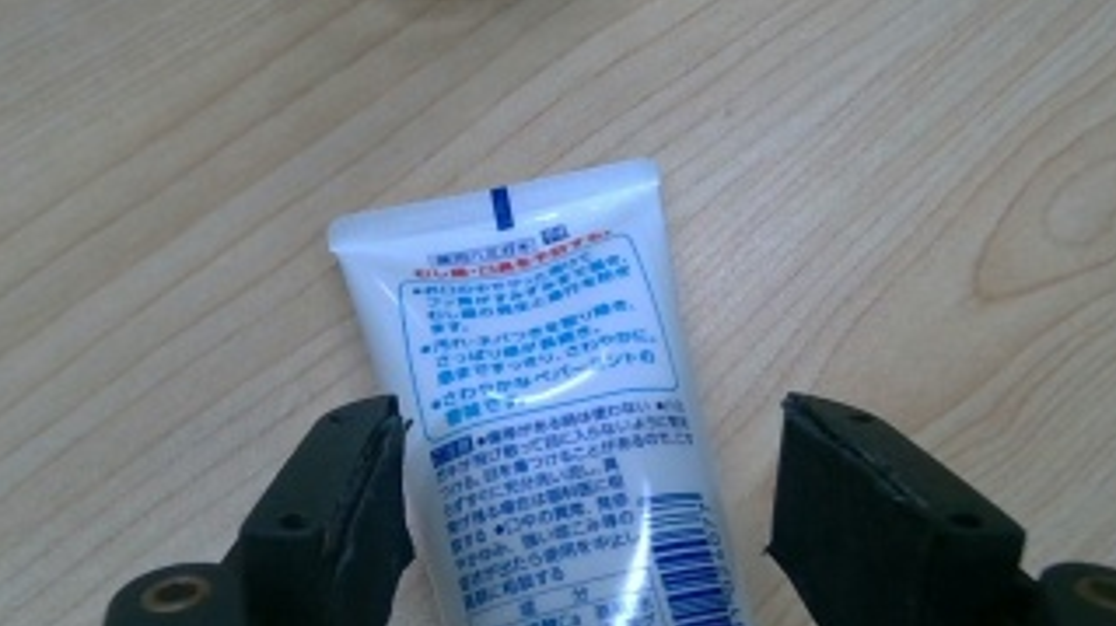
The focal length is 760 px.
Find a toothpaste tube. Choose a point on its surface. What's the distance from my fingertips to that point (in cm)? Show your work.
Where the fingertips would meet: pixel (576, 459), depth ≈ 11.4 cm
Toothpaste tube: pixel (509, 278), depth ≈ 13.0 cm
Ahead = object depth - fingertip depth = 13.0 - 11.4 = 1.6 cm
Right of the fingertips ≈ -1.0 cm
Down from the fingertips ≈ -3.0 cm
Straight-line distance = √(ahead² + right² + down²) = √(1.6² + (-1.0)² + (-3.0)²) = 3.5 cm
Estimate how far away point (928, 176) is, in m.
0.149
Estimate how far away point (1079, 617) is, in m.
0.062
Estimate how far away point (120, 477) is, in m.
0.138
